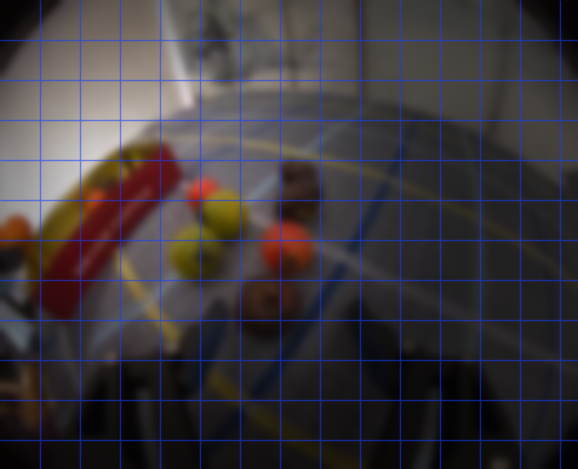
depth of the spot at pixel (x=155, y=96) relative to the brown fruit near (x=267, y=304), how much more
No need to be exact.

Just about 1106 millimeters.

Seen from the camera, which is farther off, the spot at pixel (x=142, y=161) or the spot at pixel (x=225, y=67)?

That would be the spot at pixel (x=225, y=67).

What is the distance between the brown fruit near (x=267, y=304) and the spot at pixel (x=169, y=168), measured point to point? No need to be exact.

About 206 millimeters.

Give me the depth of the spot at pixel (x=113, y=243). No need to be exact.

I'd say 176 millimeters.

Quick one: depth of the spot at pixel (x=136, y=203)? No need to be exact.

It's about 193 millimeters away.

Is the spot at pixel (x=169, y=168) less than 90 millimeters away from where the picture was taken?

No.

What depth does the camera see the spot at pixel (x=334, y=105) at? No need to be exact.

Maybe 380 millimeters.

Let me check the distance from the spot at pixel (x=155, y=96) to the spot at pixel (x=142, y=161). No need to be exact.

Looks like 1633 millimeters.

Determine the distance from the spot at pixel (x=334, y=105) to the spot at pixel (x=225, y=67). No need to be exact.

Best guess: 1217 millimeters.

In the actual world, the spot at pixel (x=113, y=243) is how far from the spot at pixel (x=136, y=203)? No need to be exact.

They're about 49 millimeters apart.

